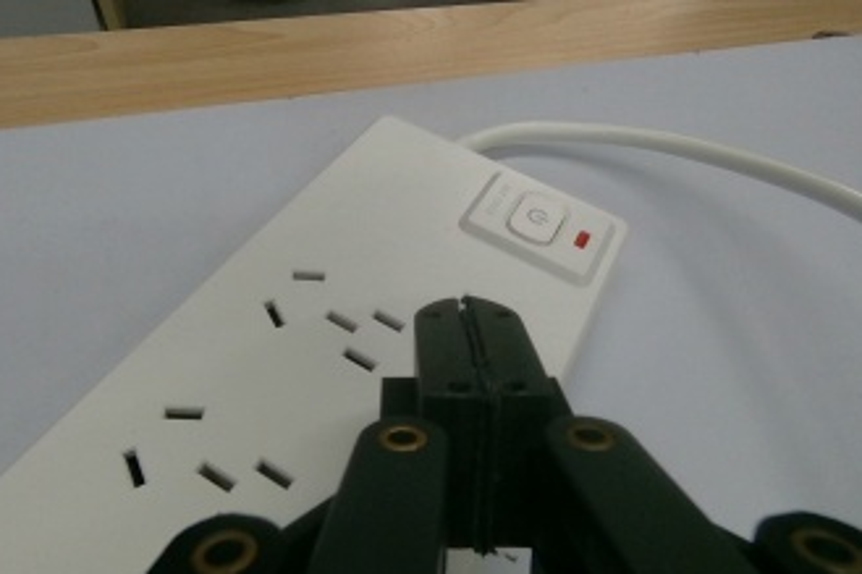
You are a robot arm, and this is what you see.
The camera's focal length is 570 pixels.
Q: If I tell someone standing where the camera is to look left of the power strip to find the white switch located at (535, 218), is that correct advice?
A: no
Q: Does moving the power strip to the image centre require decreasing its x-coordinate?
A: no
